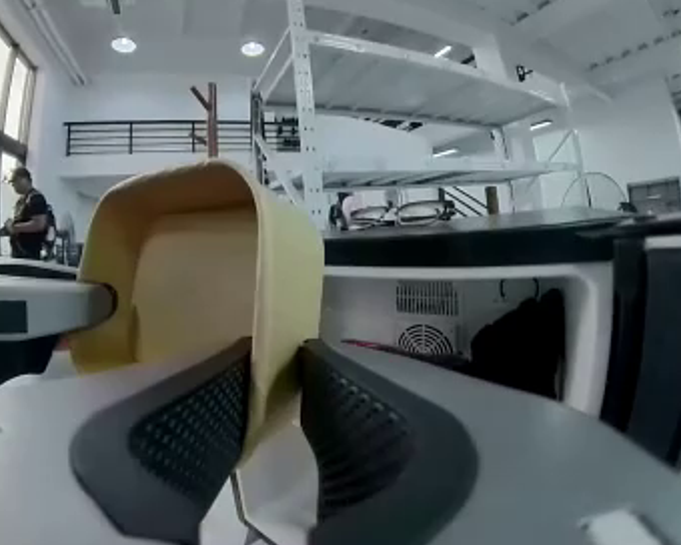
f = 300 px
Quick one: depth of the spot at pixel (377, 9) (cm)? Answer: ~151 cm
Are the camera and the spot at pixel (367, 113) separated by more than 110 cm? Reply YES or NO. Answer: YES
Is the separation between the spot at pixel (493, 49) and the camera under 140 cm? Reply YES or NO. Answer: NO
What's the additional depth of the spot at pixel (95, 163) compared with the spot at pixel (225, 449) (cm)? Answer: ~470 cm
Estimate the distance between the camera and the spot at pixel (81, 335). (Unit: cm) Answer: ~15 cm
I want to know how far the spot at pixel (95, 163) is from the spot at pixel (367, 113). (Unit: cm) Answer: ~633 cm
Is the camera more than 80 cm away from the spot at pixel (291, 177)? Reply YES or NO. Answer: YES
